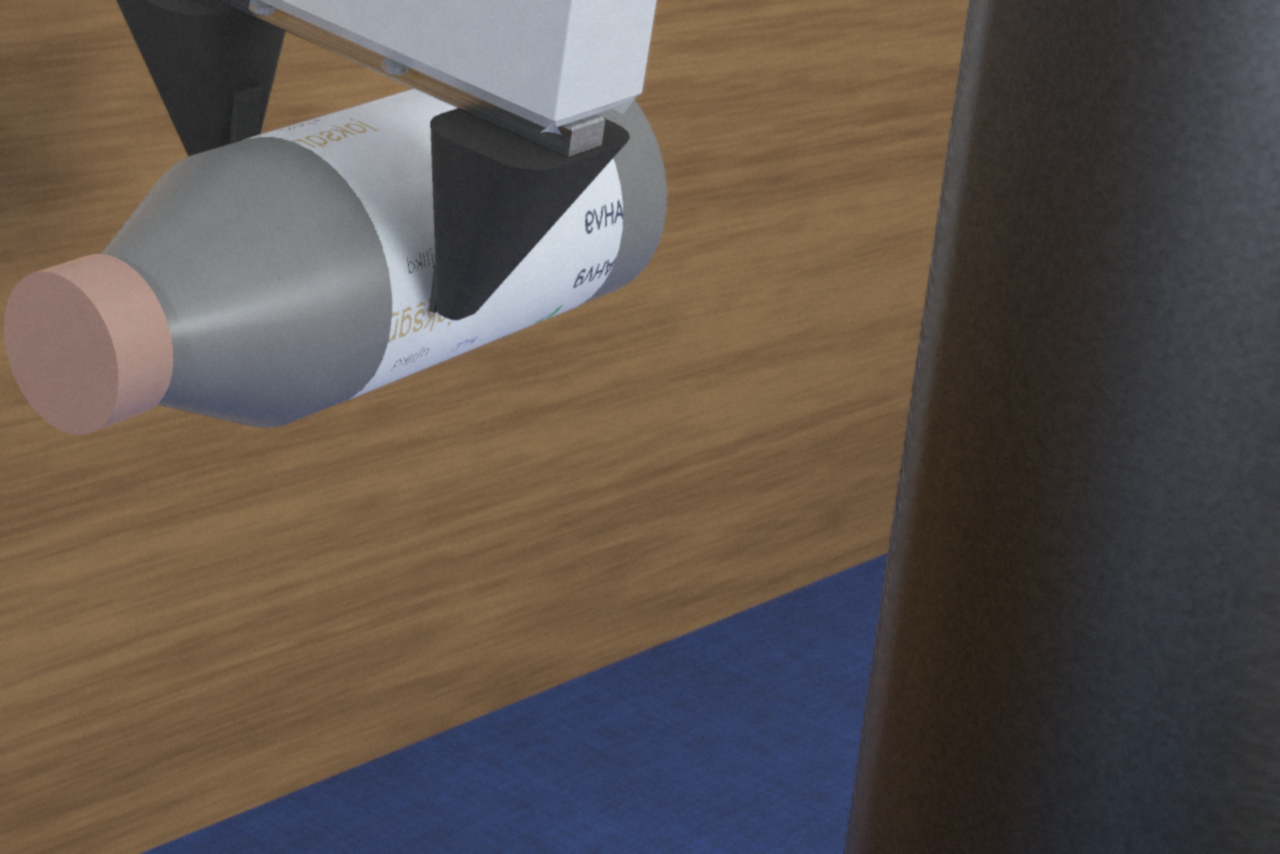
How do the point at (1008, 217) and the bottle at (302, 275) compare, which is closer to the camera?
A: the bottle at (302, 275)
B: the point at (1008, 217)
B
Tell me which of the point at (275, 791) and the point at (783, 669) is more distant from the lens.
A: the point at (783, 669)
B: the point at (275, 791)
A
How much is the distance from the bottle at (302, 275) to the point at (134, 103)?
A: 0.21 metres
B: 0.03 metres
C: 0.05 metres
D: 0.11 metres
A
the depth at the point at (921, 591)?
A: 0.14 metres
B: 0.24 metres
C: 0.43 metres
B
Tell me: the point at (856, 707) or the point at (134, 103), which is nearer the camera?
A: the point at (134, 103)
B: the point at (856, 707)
A
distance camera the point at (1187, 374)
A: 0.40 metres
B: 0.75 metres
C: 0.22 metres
C
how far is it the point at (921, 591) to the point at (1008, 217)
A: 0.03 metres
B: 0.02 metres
A
